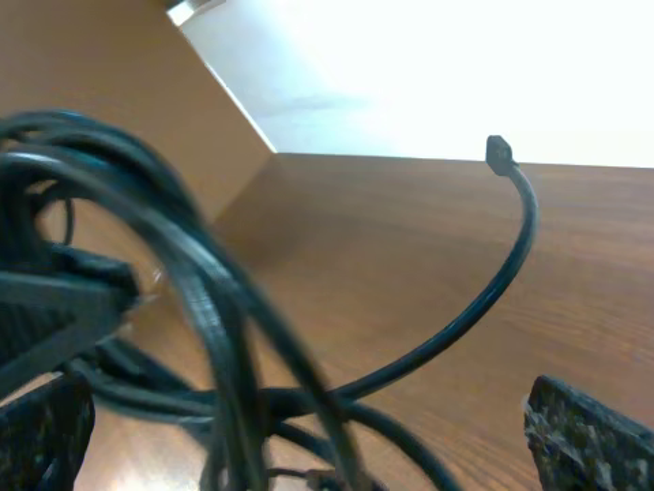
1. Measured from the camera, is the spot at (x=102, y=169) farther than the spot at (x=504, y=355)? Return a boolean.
false
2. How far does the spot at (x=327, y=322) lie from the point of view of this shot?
637mm
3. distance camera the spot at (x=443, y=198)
687mm
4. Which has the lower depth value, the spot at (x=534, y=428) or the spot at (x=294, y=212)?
the spot at (x=534, y=428)
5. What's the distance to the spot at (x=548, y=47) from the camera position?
497mm
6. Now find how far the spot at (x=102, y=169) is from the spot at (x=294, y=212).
780mm
